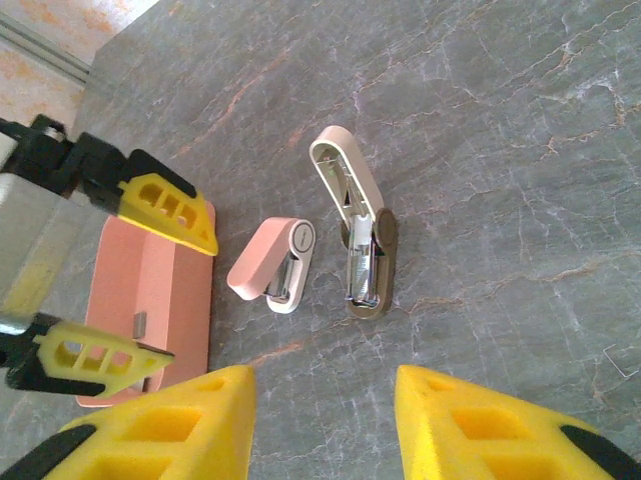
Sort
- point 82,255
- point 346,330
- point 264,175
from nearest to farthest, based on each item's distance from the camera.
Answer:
point 346,330
point 264,175
point 82,255

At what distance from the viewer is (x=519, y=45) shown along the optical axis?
0.232m

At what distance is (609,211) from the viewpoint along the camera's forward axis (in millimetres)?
181

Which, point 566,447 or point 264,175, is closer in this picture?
point 566,447

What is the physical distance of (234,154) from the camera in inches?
14.61

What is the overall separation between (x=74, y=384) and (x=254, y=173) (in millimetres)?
218

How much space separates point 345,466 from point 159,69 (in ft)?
1.760

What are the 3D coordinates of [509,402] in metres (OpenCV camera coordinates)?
(0.034, 0.030, 0.071)

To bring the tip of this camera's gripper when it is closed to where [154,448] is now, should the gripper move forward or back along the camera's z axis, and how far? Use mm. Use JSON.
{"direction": "back", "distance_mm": 35}

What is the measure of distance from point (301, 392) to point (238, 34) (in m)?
0.382

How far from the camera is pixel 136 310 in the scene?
0.387m

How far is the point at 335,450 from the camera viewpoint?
8.94 inches

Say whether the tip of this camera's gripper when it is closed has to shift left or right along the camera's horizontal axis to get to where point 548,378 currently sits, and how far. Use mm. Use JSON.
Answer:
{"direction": "right", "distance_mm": 102}

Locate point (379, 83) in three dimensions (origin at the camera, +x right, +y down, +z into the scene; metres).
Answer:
(0.040, -0.114, 0.289)

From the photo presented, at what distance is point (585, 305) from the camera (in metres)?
0.176

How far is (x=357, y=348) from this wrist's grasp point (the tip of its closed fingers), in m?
0.150

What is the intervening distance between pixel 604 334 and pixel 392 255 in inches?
4.33

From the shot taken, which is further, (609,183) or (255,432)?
(255,432)

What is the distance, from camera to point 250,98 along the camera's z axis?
0.383 meters

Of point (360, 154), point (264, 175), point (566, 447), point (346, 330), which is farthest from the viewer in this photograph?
point (264, 175)

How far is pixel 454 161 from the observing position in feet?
0.772

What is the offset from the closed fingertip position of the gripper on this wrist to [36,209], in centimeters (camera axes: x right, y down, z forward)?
(-8.3, -4.3, 1.8)

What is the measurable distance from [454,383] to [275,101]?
0.326 metres

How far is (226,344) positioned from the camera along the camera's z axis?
305 millimetres

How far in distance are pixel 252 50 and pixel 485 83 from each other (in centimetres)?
26.1

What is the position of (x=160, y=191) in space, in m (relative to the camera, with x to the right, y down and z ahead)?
(-0.082, -0.023, 0.196)

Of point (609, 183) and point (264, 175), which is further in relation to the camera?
point (264, 175)
